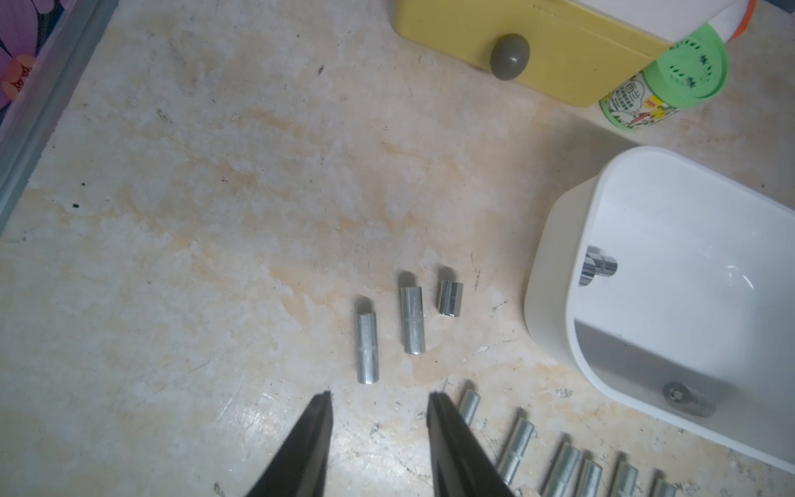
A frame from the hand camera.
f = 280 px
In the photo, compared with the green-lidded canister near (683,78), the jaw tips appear lower.
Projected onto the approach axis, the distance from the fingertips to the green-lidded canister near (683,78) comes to 19.0 cm.
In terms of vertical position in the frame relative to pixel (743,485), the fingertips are further up.
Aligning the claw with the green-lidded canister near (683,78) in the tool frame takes 23.3 cm to the right and 10.2 cm up.
